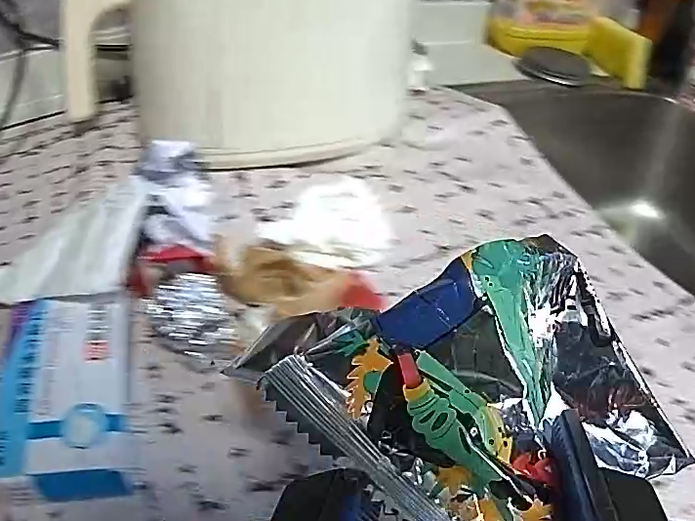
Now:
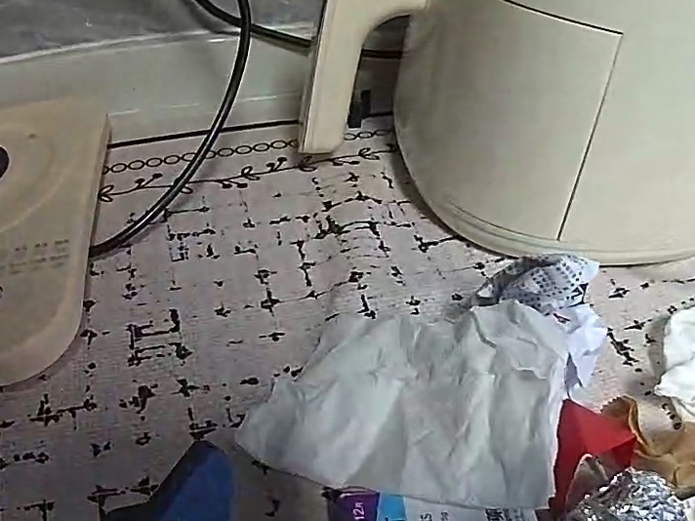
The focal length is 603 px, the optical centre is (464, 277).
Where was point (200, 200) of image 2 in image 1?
[6, 166]
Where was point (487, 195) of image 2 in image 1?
[165, 124]
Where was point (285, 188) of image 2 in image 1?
[62, 150]
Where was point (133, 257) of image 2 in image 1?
out of view
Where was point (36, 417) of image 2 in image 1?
out of view
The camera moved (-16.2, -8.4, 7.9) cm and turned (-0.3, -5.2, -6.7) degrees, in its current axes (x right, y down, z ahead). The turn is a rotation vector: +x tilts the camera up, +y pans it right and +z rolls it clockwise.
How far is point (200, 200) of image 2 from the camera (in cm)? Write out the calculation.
Match in image 1: (6, 166)
Lens distortion: too large to triangulate
Depth: about 31.5 cm
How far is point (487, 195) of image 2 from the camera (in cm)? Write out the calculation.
Match in image 1: (165, 124)
Lens distortion: too large to triangulate
Depth: about 29.0 cm
